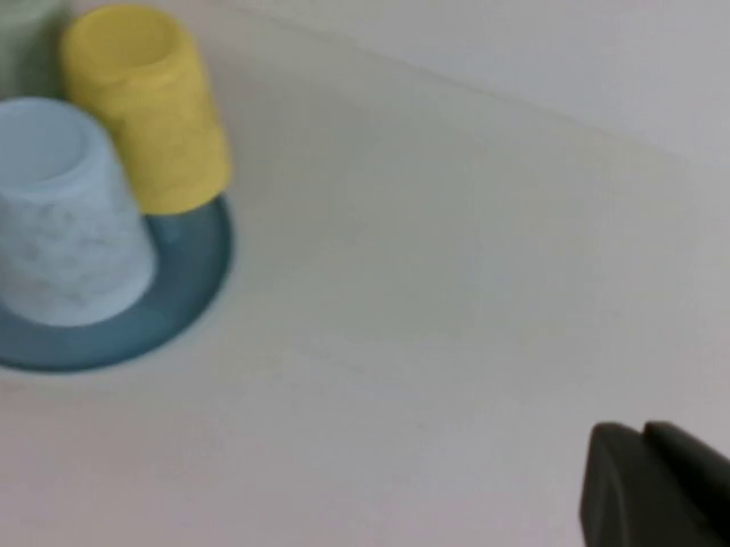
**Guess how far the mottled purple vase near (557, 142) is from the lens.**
Not in this picture

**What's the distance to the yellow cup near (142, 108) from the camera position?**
32.7 cm

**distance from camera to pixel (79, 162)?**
31.5 cm

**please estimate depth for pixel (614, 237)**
51.1 cm

